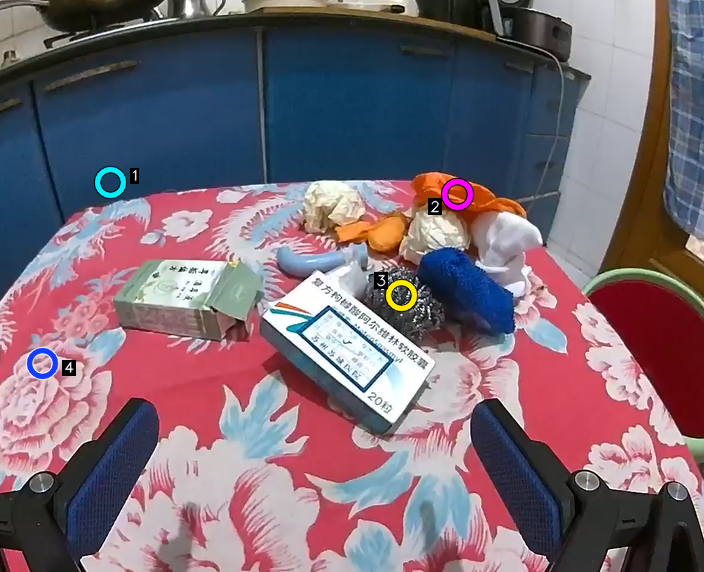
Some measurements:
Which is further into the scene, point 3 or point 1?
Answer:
point 1
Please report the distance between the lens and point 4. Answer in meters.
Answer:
0.201
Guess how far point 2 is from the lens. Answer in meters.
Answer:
0.275
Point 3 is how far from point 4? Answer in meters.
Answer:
0.265
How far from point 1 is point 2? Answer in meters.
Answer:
0.538
